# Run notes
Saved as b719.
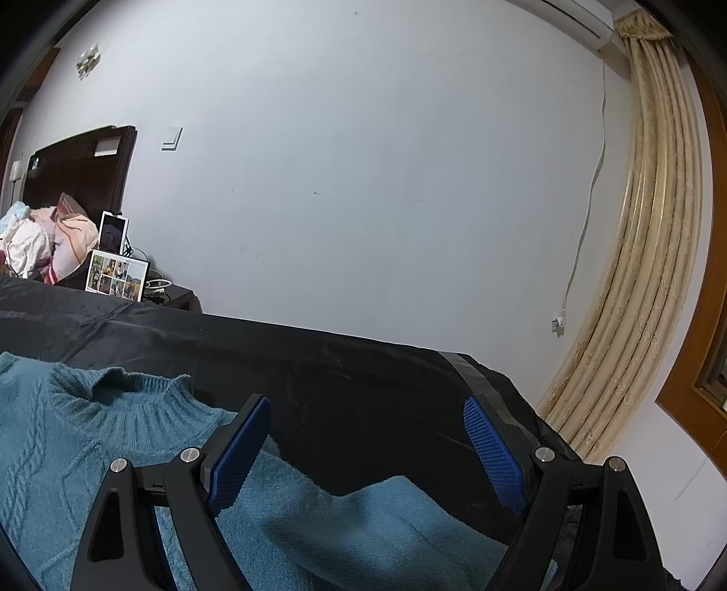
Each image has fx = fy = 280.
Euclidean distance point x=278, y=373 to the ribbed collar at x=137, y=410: 17.4 centimetres
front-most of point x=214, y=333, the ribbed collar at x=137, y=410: The ribbed collar at x=137, y=410
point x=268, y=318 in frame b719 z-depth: 92.9 centimetres
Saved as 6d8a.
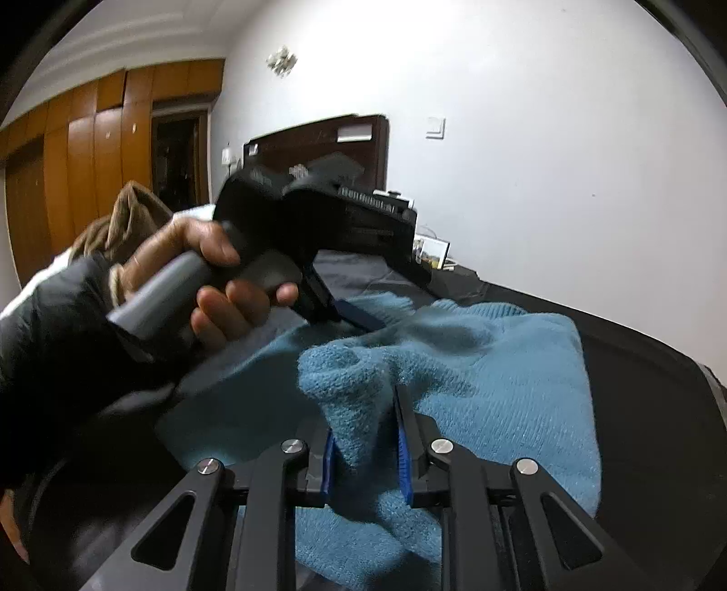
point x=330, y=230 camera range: 16.4 centimetres
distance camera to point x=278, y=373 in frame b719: 31.7 centimetres
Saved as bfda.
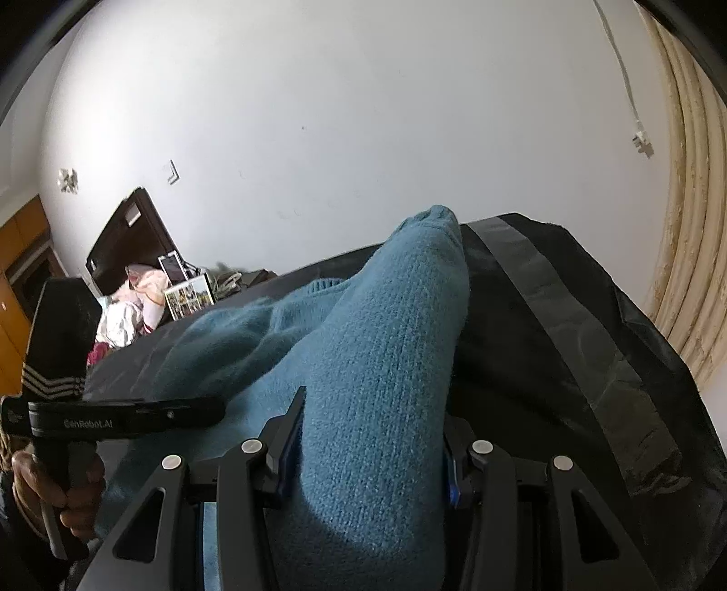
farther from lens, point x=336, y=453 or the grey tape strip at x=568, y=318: The grey tape strip at x=568, y=318
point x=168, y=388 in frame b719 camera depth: 19.2 centimetres
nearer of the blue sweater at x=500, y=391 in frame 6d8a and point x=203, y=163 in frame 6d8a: The blue sweater at x=500, y=391 in frame 6d8a
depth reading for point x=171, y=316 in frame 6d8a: 11.8 centimetres
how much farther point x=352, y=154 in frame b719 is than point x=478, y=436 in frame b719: 65.5 centimetres
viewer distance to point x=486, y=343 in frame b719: 95.5 centimetres
